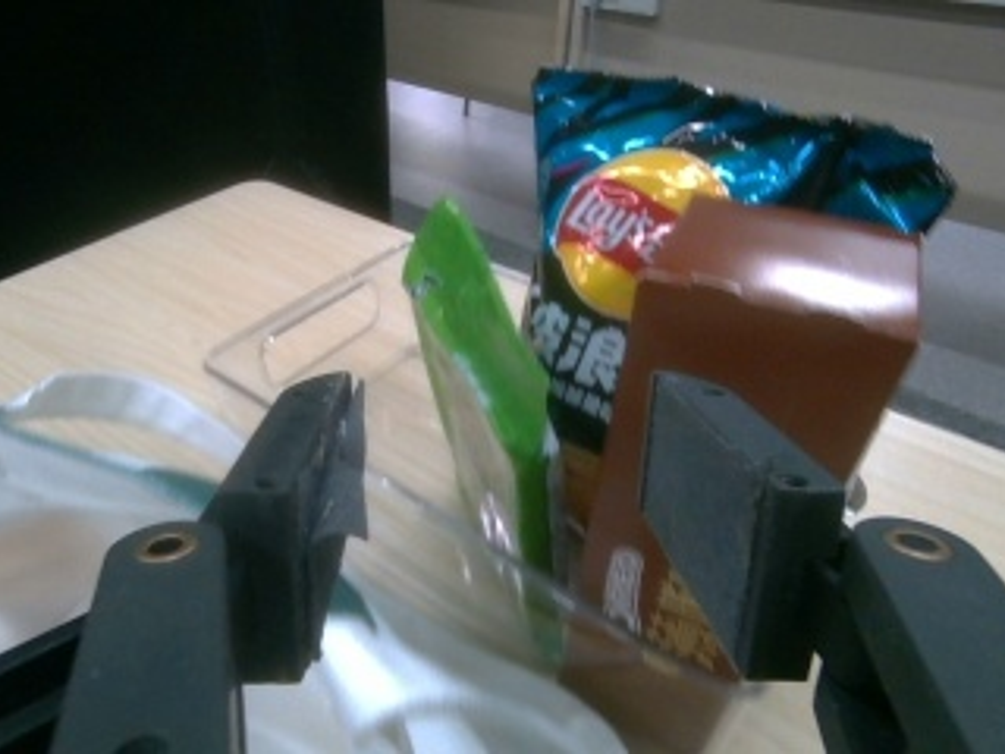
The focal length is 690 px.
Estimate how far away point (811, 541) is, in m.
0.068
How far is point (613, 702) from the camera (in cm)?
24.1
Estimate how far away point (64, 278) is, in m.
0.518
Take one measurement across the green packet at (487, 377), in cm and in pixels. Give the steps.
Actual span: about 13.5 cm
Opposite edges: (438, 201), (541, 570)
Span in pixels = sqrt((541 - 438)^2 + (570 - 201)^2) = 383 px
